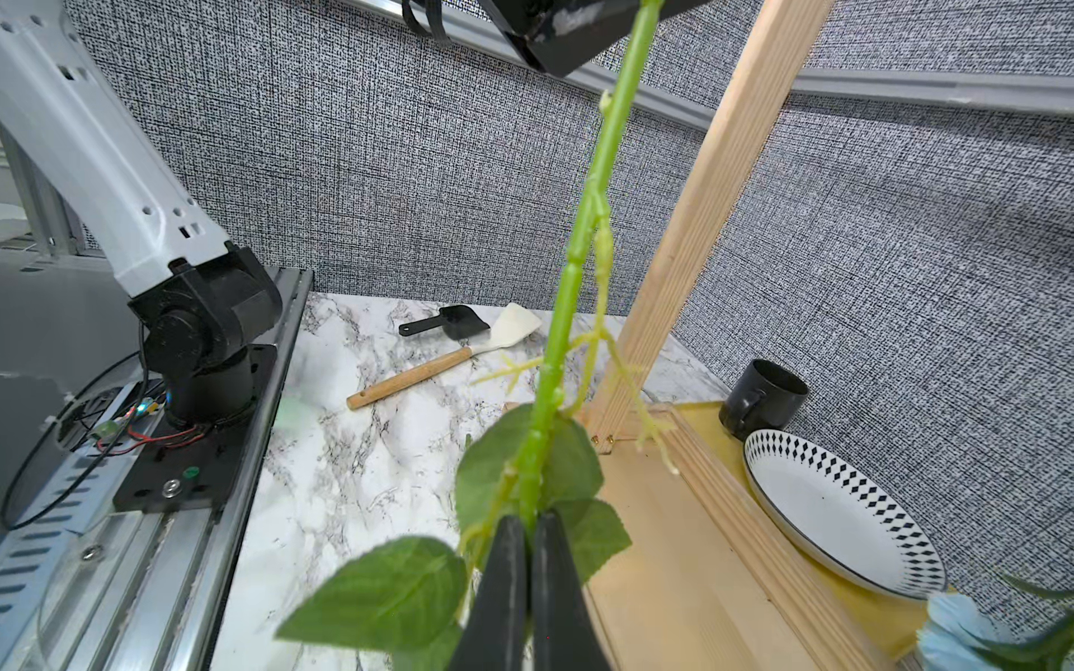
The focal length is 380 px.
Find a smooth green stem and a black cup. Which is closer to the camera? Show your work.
Smooth green stem: at (535, 448), depth ≈ 9.7 cm
Black cup: at (769, 392), depth ≈ 51.7 cm
Compare the depths: 9.7 < 51.7
Answer: smooth green stem
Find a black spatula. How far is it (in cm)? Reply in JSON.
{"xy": [460, 322], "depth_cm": 59.9}
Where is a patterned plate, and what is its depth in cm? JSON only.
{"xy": [833, 511], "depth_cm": 47.3}
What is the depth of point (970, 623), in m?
0.218
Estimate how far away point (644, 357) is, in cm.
39.7
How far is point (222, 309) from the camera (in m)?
0.296
